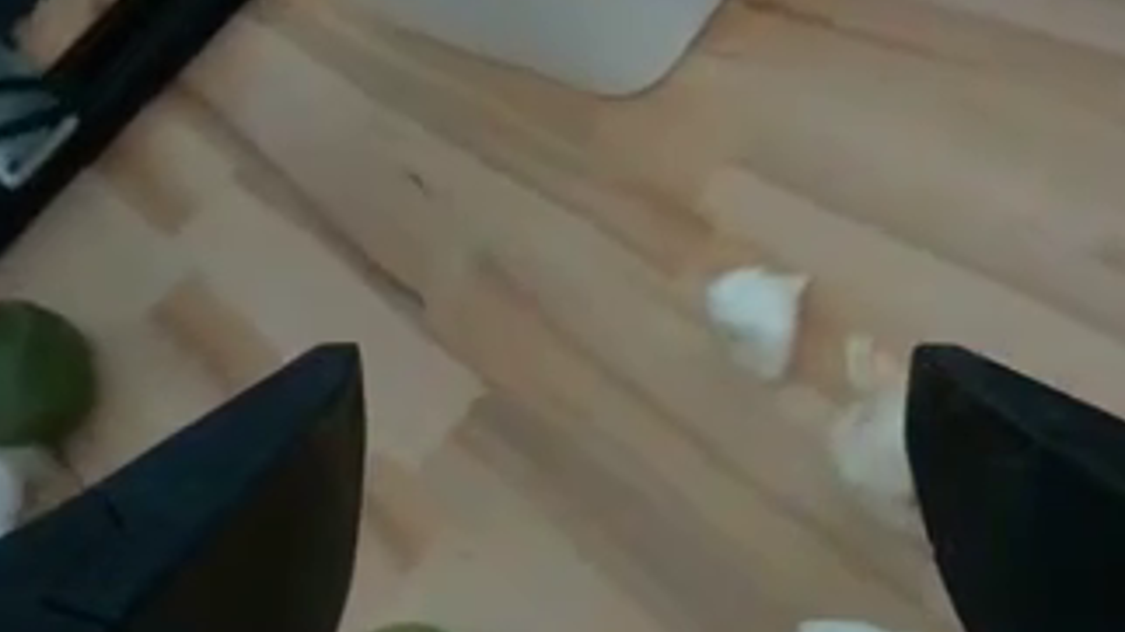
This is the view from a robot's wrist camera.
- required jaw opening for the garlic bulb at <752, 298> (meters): 0.028
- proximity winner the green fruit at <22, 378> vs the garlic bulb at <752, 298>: garlic bulb
